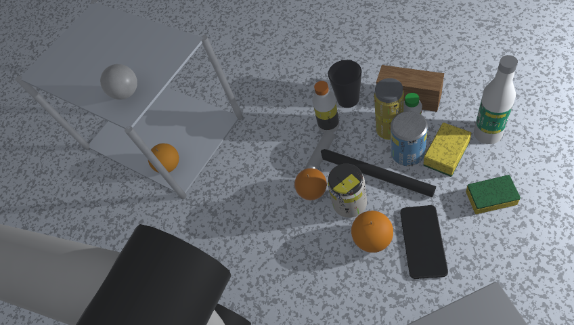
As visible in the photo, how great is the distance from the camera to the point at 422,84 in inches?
42.21

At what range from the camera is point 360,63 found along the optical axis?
1237mm

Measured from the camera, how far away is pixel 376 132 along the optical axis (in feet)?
3.68

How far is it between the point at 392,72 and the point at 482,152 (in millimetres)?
266

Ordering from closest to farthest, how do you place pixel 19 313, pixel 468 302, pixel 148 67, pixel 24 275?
pixel 24 275 < pixel 468 302 < pixel 148 67 < pixel 19 313

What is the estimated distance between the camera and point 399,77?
109.5 cm

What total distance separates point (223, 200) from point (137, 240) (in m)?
0.68

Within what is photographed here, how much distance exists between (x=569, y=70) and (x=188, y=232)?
94.6cm

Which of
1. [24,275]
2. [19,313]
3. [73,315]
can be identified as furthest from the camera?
[19,313]

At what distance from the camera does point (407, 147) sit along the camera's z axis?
99.4cm

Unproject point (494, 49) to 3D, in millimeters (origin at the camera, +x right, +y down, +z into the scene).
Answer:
(508, -277, 1180)

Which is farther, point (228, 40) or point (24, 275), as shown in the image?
point (228, 40)

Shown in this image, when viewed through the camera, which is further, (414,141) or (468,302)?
(414,141)

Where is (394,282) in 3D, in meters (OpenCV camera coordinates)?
(0.210, 0.232, 0.938)

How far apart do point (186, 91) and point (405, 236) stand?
0.70 m

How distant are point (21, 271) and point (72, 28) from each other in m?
0.77

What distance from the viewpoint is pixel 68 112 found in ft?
4.41

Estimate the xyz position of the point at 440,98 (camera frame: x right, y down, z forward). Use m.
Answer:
(0.363, -0.151, 1.135)

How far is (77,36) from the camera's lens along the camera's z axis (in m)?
1.07

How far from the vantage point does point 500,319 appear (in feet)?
2.81

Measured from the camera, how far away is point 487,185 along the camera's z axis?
97.0 cm

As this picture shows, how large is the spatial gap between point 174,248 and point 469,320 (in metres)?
0.66
